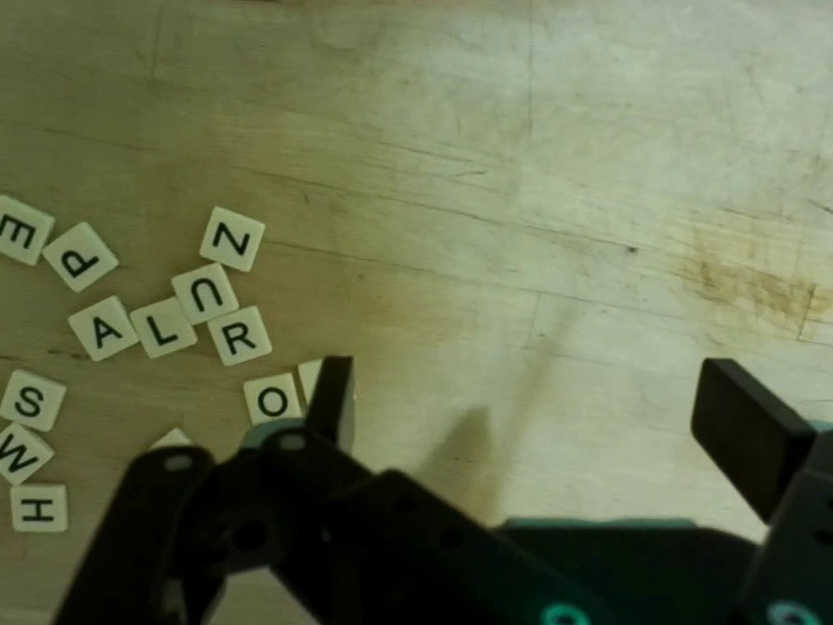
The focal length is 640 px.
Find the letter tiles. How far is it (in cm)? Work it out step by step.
Position in the image: (163, 328)
Endpoints: (154, 302), (172, 352)
Size in the image = sqrt((172 - 154)^2 + (352 - 302)^2) = 53 px
Physical size ≈ 1.9 cm
Distance = focal length * physical size / size in the image = 640 * 1.9 / 53 = 22.9 cm
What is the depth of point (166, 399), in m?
0.240
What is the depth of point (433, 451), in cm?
25.4
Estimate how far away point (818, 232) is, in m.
0.248
